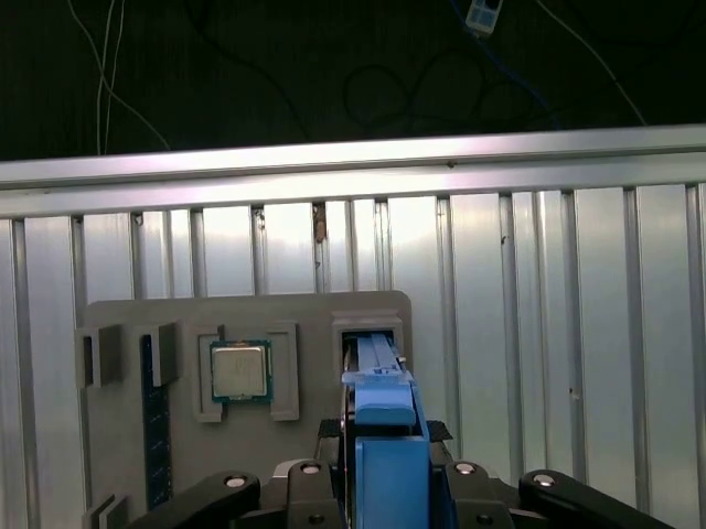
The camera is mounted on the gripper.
At what distance from the camera does the spot at pixel (498, 97) appear? Measure in cm.
Answer:
Somewhere near 109 cm.
At what distance from the camera does the memory stick seen at (156, 424) appear? Measure in cm.
Answer:
Somewhere near 26 cm.
At what distance from the camera does the spot at pixel (393, 462) appear? Measure in cm.
Answer:
Somewhere near 12 cm.
At what distance from the camera does the processor chip seen at (239, 369) appear? Measure in cm.
Answer:
Somewhere near 26 cm.
At what distance from the camera does the spot at pixel (442, 229) appear? Measure in cm.
Answer:
Somewhere near 28 cm.
At what distance from the camera does the spot at pixel (205, 104) appear? Measure in cm.
Answer:
Somewhere near 111 cm.
